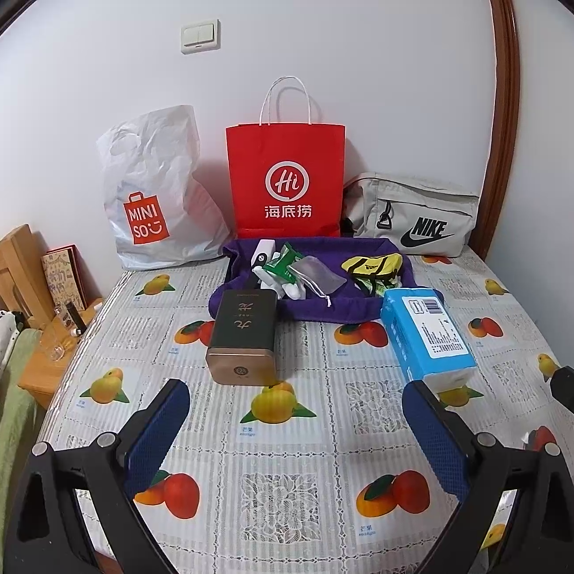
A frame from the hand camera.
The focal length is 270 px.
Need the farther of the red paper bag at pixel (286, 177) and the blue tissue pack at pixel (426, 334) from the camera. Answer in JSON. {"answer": "red paper bag"}
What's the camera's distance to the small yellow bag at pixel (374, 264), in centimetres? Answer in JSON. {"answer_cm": 47.9}
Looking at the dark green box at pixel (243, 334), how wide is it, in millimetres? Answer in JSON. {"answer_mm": 77}
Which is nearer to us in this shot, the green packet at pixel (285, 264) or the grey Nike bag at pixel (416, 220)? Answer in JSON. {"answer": "green packet"}
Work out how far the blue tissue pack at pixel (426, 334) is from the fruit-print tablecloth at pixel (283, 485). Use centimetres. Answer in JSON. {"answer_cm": 25.1}
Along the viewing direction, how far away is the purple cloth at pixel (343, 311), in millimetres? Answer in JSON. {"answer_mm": 406}
